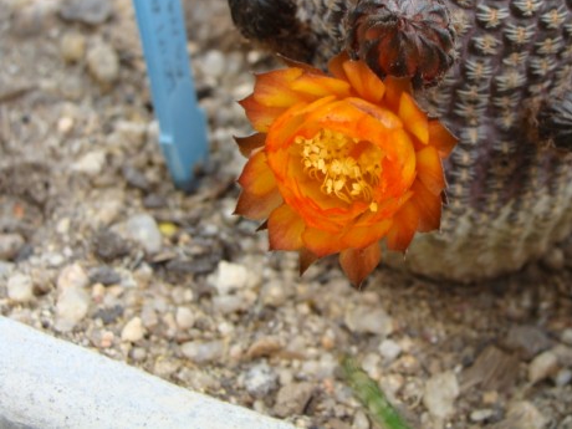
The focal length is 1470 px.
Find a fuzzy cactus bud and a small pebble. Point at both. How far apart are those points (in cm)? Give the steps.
Fuzzy cactus bud: at (402, 32), depth ≈ 34.7 cm
Small pebble: at (86, 6), depth ≈ 55.3 cm
Gap in the image plane ≈ 11.8 cm
Depth gap = 55.3 - 34.7 = 20.6 cm
Straight-line distance = √(gap in the image plane² + depth gap²) = √(11.8² + 20.6²) = 23.7 cm
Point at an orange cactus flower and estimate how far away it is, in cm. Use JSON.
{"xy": [340, 164], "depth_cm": 35.0}
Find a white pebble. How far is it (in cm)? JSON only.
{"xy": [442, 394], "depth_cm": 43.8}
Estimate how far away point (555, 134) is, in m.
0.399
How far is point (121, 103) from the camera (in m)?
0.521
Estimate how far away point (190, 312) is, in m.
0.443
